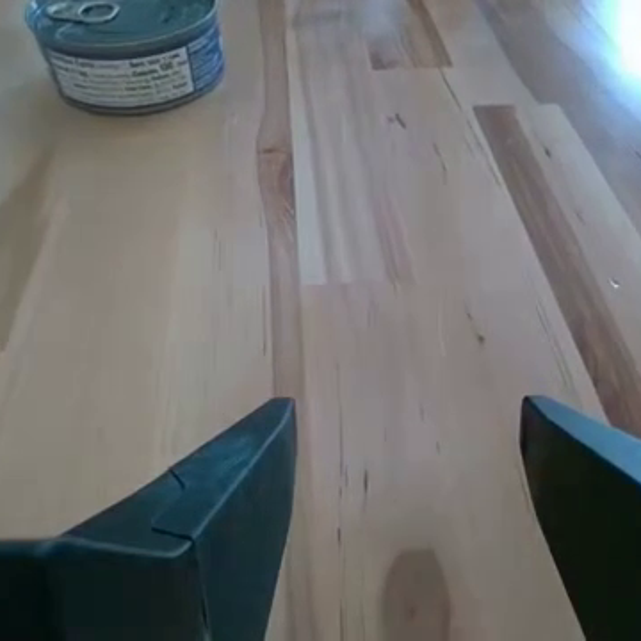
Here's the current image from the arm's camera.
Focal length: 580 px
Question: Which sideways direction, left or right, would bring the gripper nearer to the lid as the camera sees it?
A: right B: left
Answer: B

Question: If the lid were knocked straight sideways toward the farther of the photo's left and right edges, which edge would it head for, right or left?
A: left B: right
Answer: B

